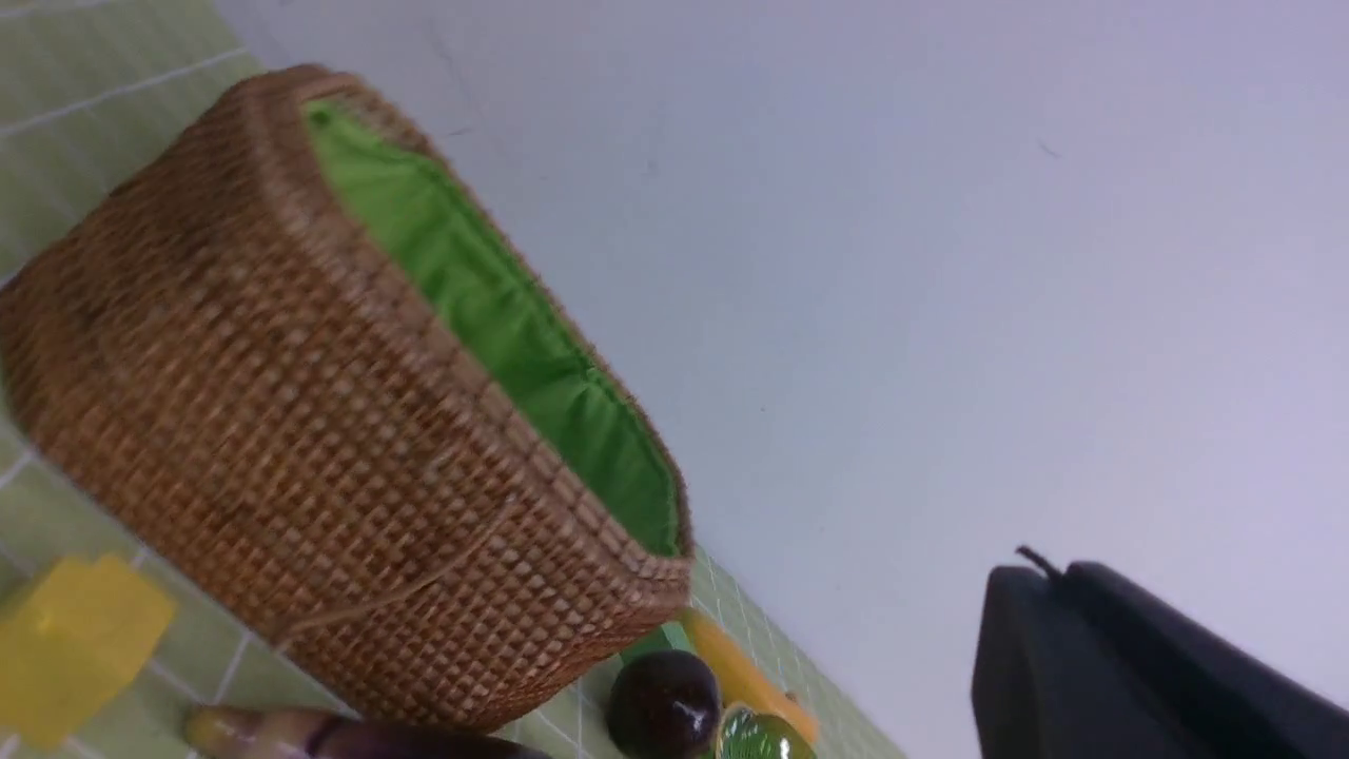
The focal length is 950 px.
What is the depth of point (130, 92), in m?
0.480
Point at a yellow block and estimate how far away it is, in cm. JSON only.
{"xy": [86, 620], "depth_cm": 25.0}
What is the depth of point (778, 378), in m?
0.812
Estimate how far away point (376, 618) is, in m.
0.346
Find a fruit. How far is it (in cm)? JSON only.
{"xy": [662, 715], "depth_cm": 52.3}
